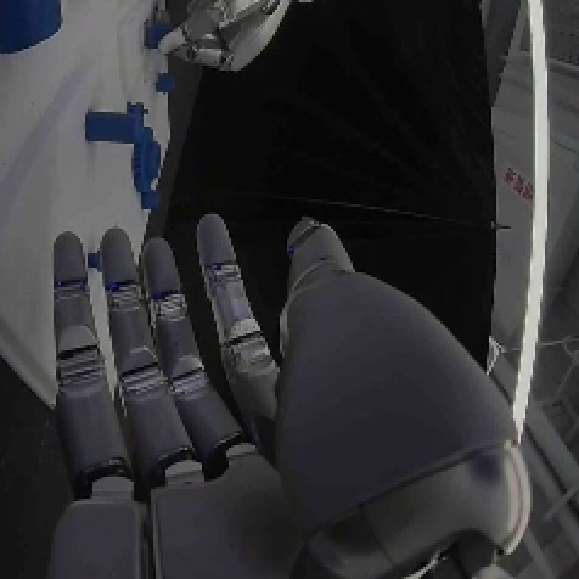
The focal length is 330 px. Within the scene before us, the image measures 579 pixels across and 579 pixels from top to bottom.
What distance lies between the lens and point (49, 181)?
0.436 feet

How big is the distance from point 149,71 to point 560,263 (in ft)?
9.15

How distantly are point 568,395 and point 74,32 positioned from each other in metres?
3.05

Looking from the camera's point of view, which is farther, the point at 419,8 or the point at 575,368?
the point at 575,368

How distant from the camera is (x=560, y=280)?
206.3cm

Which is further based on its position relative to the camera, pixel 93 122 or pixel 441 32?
pixel 441 32

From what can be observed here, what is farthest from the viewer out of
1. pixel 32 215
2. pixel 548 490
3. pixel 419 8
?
pixel 548 490

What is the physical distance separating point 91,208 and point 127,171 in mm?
101

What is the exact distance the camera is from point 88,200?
0.599 feet

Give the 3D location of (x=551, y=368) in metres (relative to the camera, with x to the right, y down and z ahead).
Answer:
(2.108, 0.564, 2.126)

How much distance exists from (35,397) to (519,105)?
3224mm

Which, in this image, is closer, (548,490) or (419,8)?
(419,8)

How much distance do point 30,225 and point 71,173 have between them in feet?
0.15

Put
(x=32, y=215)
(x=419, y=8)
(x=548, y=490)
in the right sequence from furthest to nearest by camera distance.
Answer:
(x=548, y=490) > (x=419, y=8) > (x=32, y=215)

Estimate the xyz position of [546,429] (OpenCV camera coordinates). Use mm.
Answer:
(1965, 922, 1994)

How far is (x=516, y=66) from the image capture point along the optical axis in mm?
2172

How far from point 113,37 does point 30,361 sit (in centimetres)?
18.7

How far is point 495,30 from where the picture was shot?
219.6 centimetres

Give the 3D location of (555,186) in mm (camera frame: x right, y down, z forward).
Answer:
(1918, -568, 1828)

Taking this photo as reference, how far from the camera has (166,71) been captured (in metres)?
0.38

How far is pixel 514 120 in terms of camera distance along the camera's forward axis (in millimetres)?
2273

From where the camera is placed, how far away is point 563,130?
172.7cm

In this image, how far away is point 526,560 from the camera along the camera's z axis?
187.7cm
